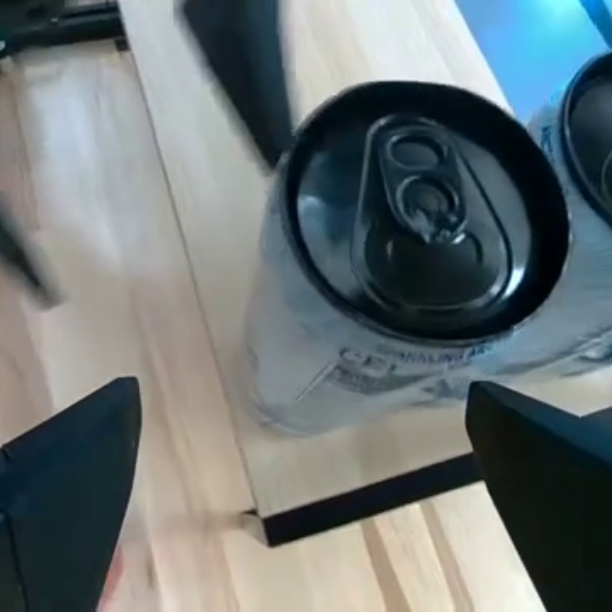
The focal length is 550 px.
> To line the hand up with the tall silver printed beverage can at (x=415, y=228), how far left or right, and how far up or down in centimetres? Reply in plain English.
Translate 1.6 centimeters right and 3.4 centimeters up.
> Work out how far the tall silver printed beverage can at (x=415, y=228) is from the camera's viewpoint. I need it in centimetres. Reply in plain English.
Estimated at 9.7 centimeters.
